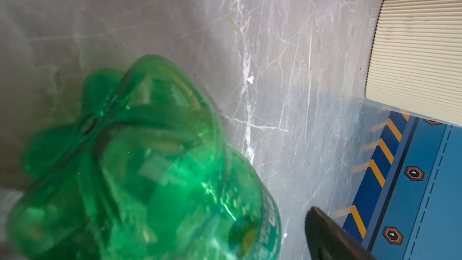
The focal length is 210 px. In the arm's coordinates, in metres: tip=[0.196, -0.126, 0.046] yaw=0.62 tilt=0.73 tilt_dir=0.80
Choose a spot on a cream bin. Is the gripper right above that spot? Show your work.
Cream bin: at (440, 47)
Where the gripper would land: (161, 176)
Error right in the picture ≈ 0.394 m
Error up in the picture ≈ 0.047 m
Picture right, in the arm's axes = (cos(yaw), sin(yaw)) = (cos(0.62), sin(0.62)) = (0.814, 0.581)
Picture up, in the arm's axes = (-sin(yaw), cos(yaw)) = (-0.581, 0.814)
Move = error right × picture right + error up × picture up = 0.394 × (0.814, 0.581) + 0.047 × (-0.581, 0.814) = (0.293, 0.267) m
New position = tip + move = (0.196, -0.126) + (0.293, 0.267) = (0.489, 0.141) m
Length of the move = √(0.293² + 0.267²) = 0.396 m
Lined up (within 0.02 m)? 0.396 ≥ 0.02, so no
